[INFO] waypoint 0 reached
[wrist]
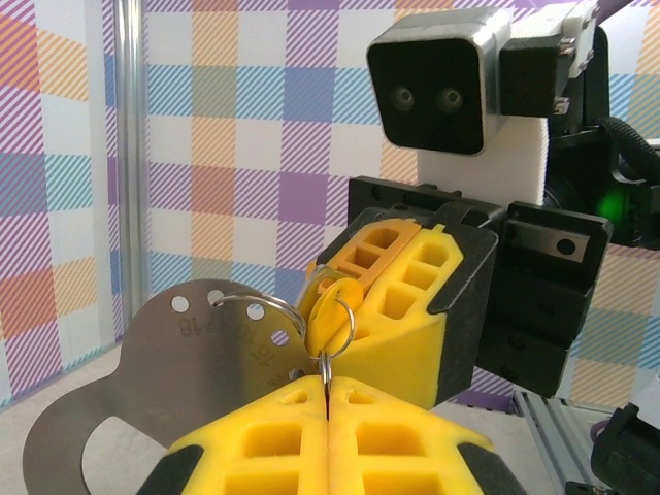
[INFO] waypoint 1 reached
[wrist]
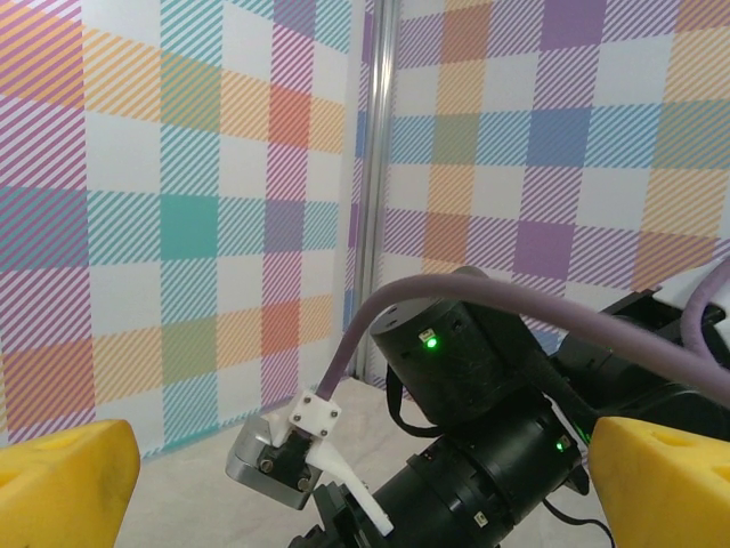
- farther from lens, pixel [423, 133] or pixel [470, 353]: pixel [423, 133]
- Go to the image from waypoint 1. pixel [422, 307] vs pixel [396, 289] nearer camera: pixel [396, 289]
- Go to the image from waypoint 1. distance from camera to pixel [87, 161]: 50.7 cm
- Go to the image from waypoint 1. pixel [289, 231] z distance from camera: 77.0 cm
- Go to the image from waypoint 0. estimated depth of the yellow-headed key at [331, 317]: 11.0 cm
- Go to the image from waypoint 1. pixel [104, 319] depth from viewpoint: 54.6 cm
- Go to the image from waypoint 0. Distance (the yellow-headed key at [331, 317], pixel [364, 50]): 64.6 cm
